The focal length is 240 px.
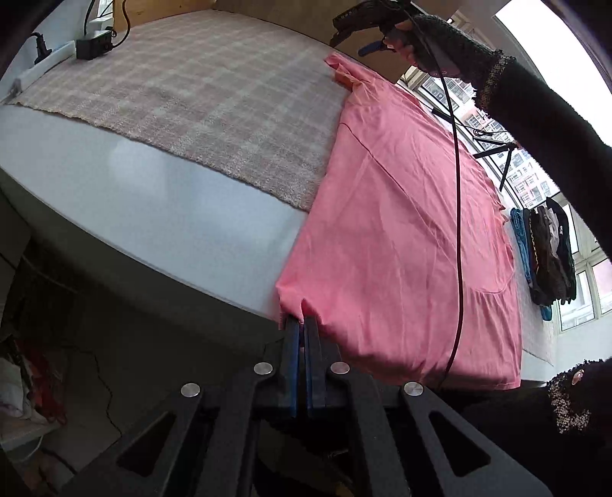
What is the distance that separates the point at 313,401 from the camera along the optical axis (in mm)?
62

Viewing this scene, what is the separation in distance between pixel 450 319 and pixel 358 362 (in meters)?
0.12

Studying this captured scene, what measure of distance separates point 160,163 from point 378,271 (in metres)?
0.17

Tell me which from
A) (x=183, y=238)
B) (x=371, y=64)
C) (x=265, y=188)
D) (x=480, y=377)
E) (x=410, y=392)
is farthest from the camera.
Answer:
(x=371, y=64)

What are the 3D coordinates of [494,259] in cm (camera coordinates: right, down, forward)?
(32.1, 0.1, 29.7)

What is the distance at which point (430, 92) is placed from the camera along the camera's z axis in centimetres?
54.6

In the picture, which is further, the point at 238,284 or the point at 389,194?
the point at 389,194

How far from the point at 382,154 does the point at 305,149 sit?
0.10 metres

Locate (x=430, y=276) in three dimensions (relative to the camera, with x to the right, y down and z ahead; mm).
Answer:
(118, 17, 194)

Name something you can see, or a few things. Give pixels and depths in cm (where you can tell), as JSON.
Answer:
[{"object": "plaid cloth", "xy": [199, 95], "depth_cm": 16.5}, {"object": "black cable", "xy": [458, 190]}, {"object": "pink T-shirt", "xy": [413, 237], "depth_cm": 20.3}, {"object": "grey table", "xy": [145, 206], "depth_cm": 11.6}]

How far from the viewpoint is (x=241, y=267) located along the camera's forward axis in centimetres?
13.0

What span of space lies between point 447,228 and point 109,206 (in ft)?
1.05

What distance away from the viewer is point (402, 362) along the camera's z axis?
5.92 inches

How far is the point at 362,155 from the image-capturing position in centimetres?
21.7

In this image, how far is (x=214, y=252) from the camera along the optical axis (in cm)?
12.6

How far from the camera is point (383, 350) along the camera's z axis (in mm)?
146

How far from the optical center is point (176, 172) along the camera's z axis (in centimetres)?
13.2
